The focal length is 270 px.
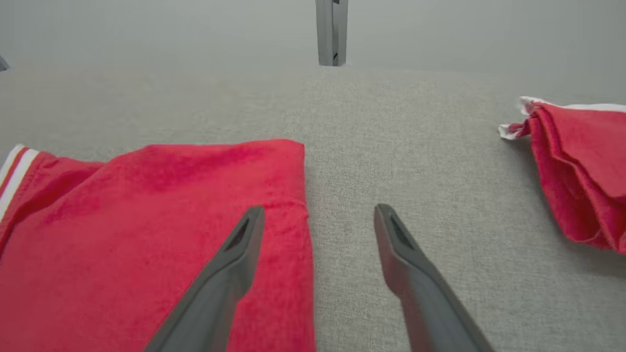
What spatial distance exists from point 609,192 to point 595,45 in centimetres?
45.8

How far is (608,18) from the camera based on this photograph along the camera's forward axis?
1.216 ft

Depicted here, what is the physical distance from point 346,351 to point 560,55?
0.568 m

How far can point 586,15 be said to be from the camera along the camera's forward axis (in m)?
0.374

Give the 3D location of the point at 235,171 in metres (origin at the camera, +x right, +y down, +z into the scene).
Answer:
(-0.056, -0.004, 0.198)

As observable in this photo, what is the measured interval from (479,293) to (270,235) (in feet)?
0.404

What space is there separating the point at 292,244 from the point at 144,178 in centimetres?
11.7

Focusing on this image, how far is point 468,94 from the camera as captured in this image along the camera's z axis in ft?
0.866

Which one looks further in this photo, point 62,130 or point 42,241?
point 62,130

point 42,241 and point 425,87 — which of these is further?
point 425,87

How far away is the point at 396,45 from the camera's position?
456 mm

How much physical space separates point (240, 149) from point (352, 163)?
86 mm

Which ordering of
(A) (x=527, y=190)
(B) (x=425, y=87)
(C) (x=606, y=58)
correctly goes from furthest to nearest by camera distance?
(C) (x=606, y=58), (B) (x=425, y=87), (A) (x=527, y=190)

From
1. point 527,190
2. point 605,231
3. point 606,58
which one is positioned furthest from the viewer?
point 606,58

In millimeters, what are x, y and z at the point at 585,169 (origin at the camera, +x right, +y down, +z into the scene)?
(158, -4, 150)

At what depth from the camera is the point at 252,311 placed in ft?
0.459

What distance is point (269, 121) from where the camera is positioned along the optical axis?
0.795 ft

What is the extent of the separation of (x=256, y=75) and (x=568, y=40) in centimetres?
49.7

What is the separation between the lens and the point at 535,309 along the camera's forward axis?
0.145 m

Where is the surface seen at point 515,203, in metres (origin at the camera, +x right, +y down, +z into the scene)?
(0.140, 0.019, 0.185)

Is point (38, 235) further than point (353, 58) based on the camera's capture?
No

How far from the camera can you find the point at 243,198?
18.1 centimetres

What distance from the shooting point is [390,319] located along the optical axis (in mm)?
145
